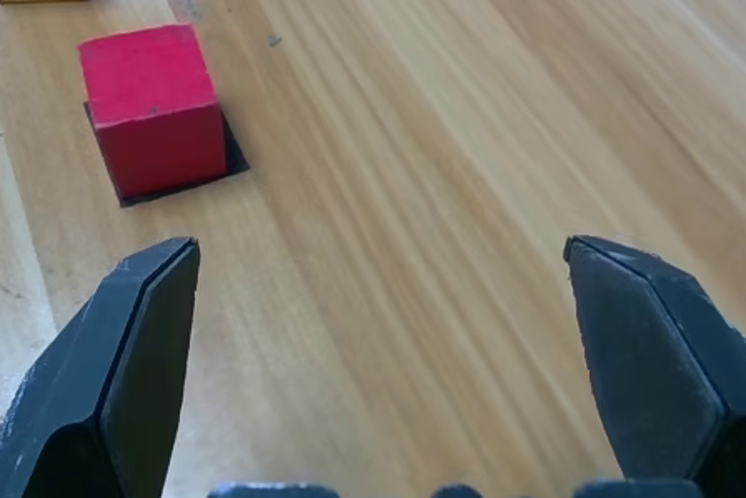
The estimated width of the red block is 4.0 centimetres.
